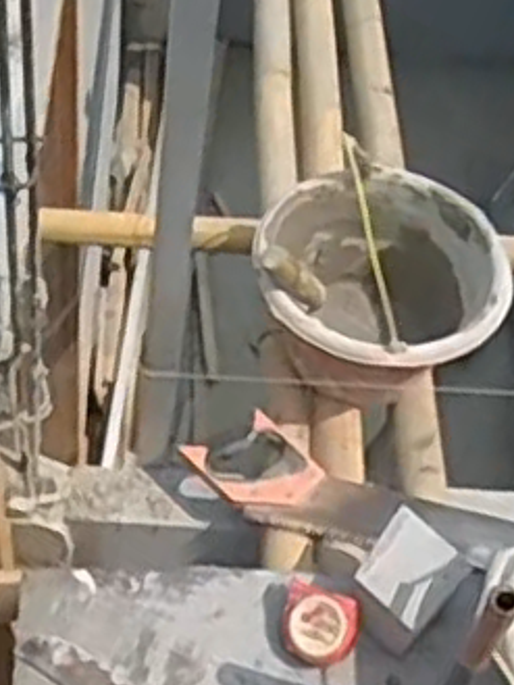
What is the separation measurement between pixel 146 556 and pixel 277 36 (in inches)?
37.85

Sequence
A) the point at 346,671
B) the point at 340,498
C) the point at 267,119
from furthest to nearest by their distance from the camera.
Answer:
the point at 267,119, the point at 340,498, the point at 346,671

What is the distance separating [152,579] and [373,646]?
0.244 m

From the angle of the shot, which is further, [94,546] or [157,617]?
[94,546]

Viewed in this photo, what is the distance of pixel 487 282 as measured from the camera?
1467mm

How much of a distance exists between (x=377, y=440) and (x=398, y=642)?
44.0 cm

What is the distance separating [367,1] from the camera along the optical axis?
2087 mm

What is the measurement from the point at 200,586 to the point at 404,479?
0.328m

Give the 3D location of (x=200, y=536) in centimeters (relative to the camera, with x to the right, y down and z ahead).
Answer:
(-7.1, 23.6, 149.4)

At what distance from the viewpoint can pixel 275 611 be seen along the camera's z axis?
1321 mm

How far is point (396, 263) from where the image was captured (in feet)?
5.326

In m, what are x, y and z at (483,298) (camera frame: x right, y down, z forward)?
(0.277, -0.056, 1.475)

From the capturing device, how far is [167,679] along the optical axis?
126.9 centimetres

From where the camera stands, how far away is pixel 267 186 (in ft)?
6.409

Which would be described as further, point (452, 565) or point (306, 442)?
point (306, 442)

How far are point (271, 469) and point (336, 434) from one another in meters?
0.097

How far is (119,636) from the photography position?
1293 mm

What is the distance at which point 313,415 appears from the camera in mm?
1505

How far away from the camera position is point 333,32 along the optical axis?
2063mm

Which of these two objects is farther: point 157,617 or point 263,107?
point 263,107

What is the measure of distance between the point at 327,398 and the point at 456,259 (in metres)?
0.244

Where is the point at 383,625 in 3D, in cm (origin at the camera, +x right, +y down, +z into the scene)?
(13.1, 29.4, 129.6)

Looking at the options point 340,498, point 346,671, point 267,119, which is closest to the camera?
point 346,671
